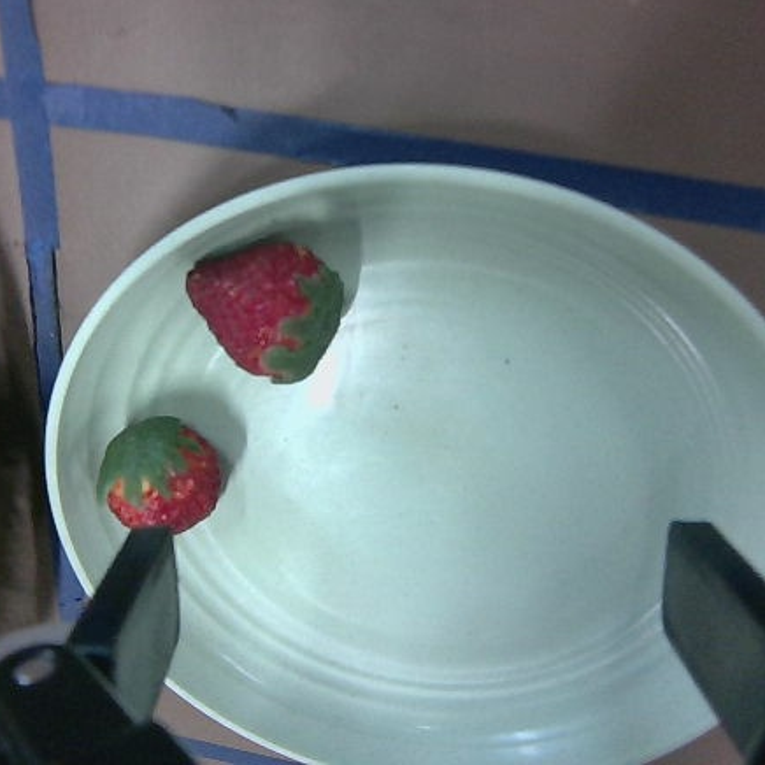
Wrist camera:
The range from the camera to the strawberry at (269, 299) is 17.7 cm.
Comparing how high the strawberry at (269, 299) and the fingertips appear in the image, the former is higher.
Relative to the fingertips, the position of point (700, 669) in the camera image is lower.
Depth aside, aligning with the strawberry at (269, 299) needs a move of 3.1 cm left and 4.3 cm up.
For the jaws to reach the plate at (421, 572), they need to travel 0.5 cm right, 4.4 cm down and 7.1 cm forward.
